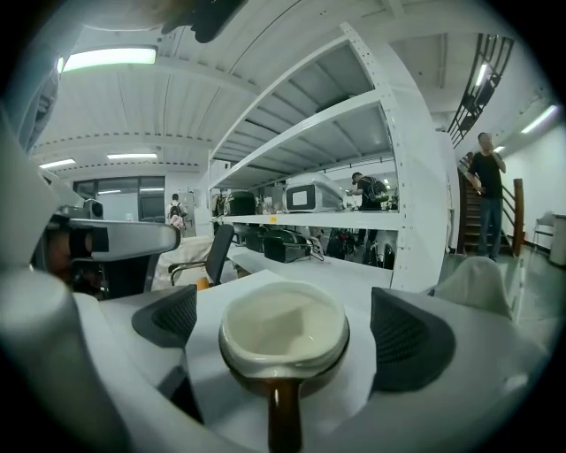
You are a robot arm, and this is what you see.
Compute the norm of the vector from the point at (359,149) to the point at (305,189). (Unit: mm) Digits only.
478
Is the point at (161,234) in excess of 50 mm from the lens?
Yes.
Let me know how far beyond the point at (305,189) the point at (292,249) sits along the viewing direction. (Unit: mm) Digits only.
282
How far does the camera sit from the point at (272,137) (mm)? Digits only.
1264
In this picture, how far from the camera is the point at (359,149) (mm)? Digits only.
735
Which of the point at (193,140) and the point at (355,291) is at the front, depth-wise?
point at (355,291)
